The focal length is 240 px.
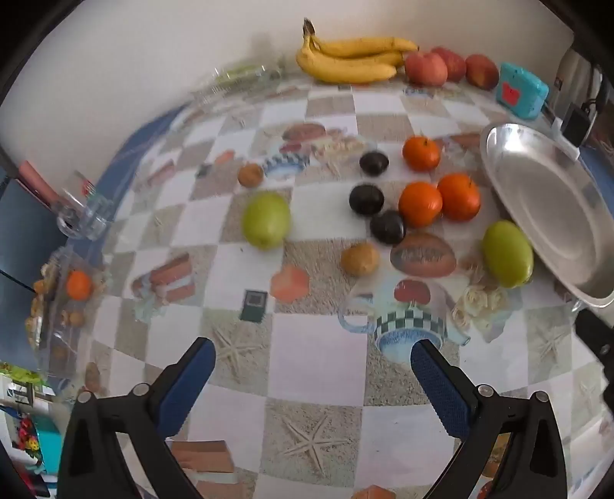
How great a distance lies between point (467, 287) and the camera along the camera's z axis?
152mm

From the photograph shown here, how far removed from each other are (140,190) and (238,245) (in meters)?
0.23

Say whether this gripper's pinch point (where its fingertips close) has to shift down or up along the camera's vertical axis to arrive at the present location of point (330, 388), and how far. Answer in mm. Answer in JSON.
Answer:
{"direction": "down", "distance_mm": 47}

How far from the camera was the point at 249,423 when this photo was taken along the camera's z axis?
148mm

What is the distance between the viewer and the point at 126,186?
29.2 centimetres

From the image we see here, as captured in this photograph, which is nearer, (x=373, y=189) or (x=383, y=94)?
(x=373, y=189)

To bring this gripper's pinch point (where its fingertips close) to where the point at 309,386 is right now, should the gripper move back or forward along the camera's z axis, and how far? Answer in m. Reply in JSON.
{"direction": "forward", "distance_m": 0.021}

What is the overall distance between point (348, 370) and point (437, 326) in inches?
2.78

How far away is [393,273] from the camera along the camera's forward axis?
6.61 inches

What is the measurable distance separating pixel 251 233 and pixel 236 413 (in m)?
0.14

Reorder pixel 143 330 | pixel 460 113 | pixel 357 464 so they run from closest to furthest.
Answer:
pixel 357 464
pixel 143 330
pixel 460 113

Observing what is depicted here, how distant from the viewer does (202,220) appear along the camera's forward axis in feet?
0.73

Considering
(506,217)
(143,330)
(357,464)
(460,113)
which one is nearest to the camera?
(357,464)

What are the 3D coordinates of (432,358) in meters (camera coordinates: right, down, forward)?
(0.051, 0.037, 0.084)

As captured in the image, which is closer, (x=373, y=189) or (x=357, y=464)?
(x=357, y=464)

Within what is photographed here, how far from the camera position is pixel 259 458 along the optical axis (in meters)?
0.14

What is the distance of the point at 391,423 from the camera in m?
0.13

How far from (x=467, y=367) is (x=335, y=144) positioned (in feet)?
0.78

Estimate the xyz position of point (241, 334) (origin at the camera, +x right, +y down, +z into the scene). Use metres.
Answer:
(-0.054, 0.049, 0.173)

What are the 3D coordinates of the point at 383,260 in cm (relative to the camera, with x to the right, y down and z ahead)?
(5.5, -0.7, 17.3)

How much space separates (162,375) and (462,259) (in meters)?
0.20

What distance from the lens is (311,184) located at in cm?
21.0

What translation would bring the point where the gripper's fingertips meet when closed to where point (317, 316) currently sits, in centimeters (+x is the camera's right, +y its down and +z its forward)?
(0.5, -0.2, 3.6)

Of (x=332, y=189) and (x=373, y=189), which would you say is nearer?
(x=373, y=189)

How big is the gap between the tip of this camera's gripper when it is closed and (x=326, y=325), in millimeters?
35

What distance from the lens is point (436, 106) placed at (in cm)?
22.3

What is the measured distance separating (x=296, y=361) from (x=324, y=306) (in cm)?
4.5
